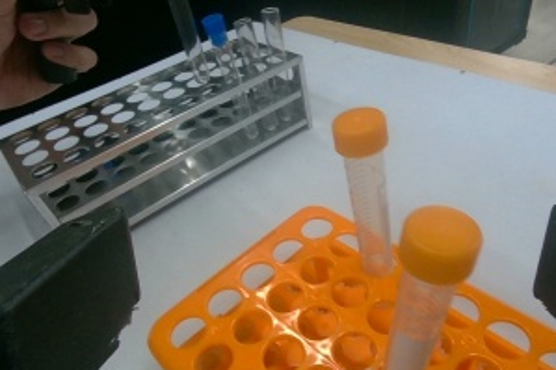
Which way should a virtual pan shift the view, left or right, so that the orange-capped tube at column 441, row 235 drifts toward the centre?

right

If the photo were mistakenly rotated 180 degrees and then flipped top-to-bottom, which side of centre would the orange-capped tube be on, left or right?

left

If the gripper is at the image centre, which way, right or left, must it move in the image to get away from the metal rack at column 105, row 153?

right

